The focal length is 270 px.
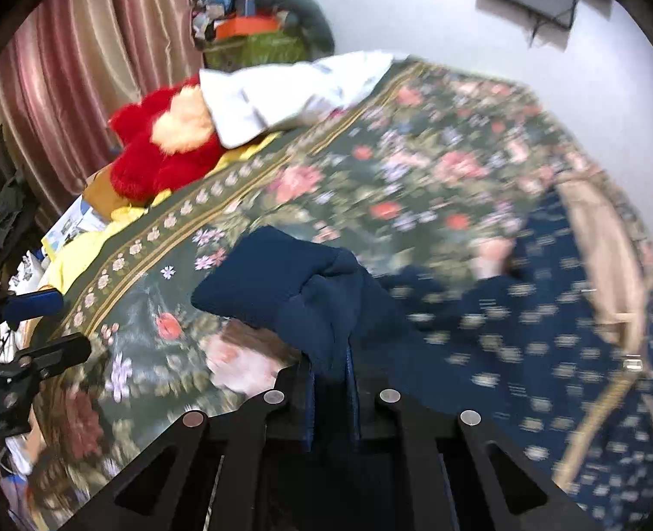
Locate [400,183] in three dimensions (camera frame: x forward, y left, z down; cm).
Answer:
(24.0, -7.0, -7.9)

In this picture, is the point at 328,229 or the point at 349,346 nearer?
the point at 349,346

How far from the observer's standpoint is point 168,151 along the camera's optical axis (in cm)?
30.9

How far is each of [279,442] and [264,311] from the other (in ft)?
0.224

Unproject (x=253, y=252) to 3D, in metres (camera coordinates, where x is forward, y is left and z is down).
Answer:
(0.144, 0.040, -0.007)

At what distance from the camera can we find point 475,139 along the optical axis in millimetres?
311

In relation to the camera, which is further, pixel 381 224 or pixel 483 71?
pixel 483 71

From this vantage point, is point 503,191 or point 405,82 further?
point 405,82

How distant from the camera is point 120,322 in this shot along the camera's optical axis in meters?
0.138

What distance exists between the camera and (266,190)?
23.4 cm

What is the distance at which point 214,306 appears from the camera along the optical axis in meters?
0.128

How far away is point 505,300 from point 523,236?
59 mm

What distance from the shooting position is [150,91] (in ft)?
3.297

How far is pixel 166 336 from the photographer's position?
14.8 centimetres

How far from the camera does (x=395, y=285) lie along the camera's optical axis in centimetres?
18.0

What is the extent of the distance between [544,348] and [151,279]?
0.278m

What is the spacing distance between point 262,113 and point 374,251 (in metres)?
0.286

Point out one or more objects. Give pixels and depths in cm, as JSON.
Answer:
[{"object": "floral bedspread", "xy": [369, 174], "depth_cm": 25.2}, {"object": "large navy garment", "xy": [512, 312], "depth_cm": 14.4}]
